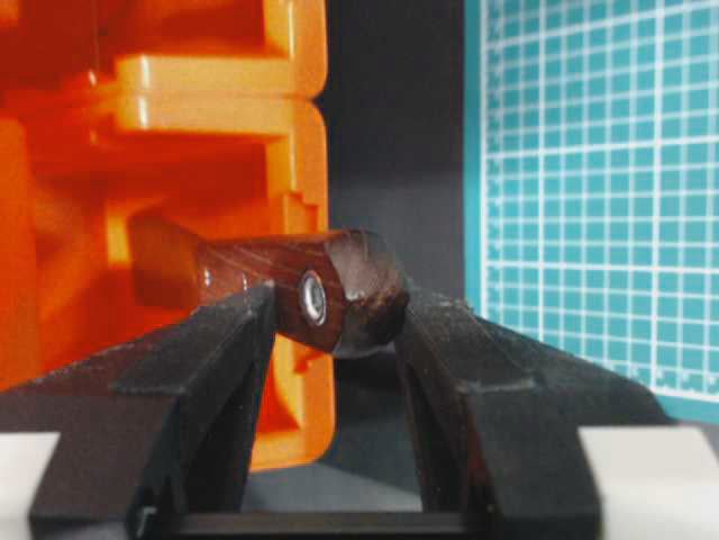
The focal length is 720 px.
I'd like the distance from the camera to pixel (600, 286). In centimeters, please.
Maybe 30.3 cm.
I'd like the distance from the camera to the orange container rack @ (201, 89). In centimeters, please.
Maybe 19.5 cm.
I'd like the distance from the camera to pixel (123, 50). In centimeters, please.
Maybe 30.1 cm.
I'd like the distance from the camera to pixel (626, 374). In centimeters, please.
Maybe 29.9 cm.
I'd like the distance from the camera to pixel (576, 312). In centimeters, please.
Maybe 31.2 cm.
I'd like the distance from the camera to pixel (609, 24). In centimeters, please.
Maybe 29.3 cm.
